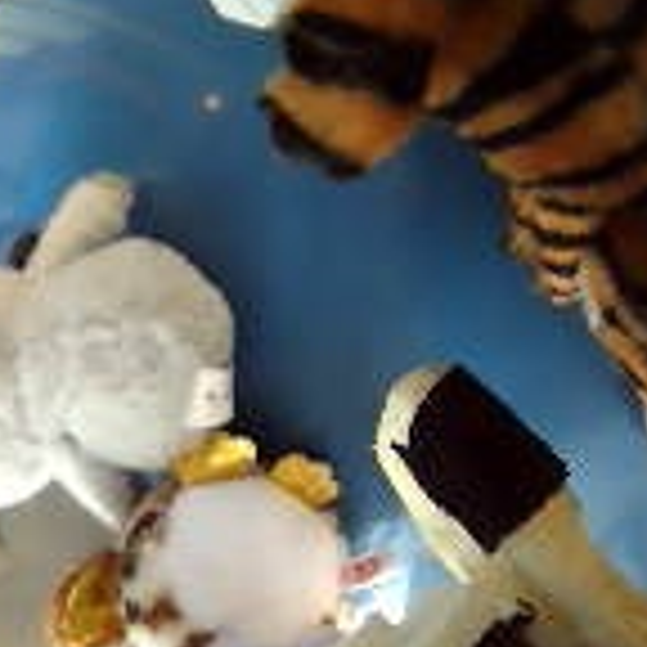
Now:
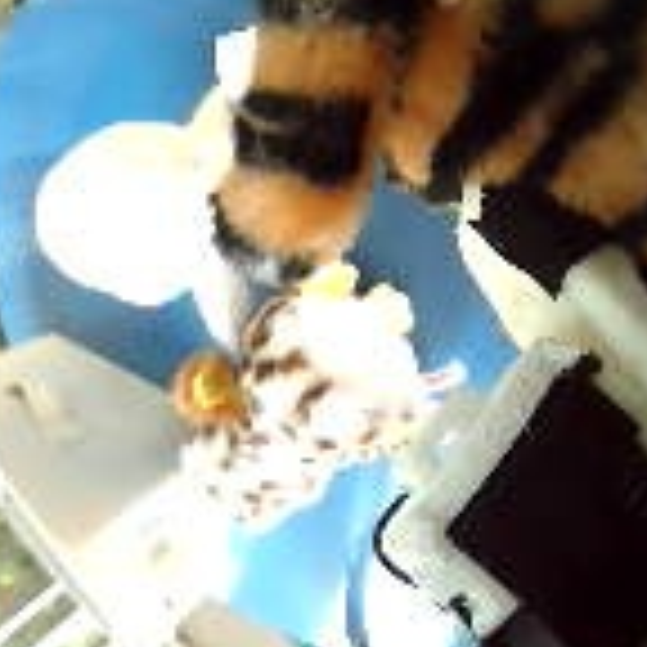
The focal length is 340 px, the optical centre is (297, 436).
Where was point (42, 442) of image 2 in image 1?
out of view
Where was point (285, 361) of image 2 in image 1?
[150, 612]
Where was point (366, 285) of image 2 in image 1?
[280, 440]
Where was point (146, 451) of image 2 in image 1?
hidden
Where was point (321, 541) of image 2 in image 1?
out of view
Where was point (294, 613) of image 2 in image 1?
out of view
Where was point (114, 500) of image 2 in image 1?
out of view
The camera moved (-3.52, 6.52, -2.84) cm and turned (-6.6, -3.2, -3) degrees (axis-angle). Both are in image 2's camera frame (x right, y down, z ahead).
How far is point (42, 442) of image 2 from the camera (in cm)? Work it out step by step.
Match in image 1: out of view, so can't triangulate
Estimated depth ~ 22.5 cm
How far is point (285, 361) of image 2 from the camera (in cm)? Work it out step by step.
Match in image 1: (150, 612)
Lens distortion: too large to triangulate
Estimated depth ~ 12.2 cm
